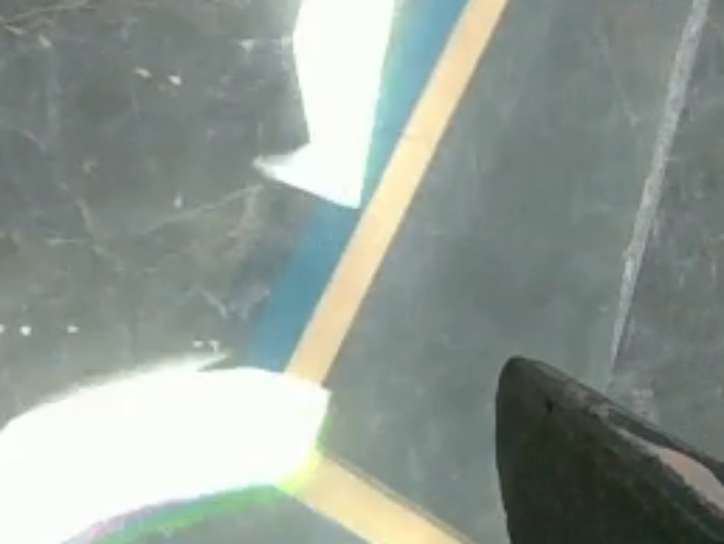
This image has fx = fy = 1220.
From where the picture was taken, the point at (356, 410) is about 38.4 cm away.
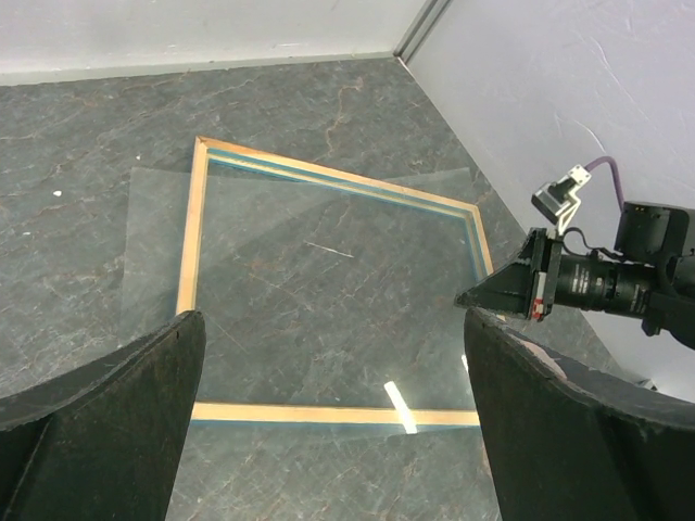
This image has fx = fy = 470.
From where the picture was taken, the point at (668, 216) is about 44.8 cm away.
